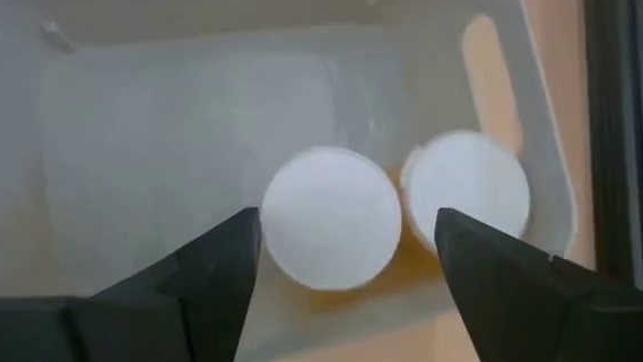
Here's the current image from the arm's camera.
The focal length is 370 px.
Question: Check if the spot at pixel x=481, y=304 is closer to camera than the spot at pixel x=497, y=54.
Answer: Yes

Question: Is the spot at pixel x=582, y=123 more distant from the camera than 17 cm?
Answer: Yes

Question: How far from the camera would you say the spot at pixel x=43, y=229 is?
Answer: Estimated at 15.5 cm.

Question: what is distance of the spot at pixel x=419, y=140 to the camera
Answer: Close to 19.6 cm.

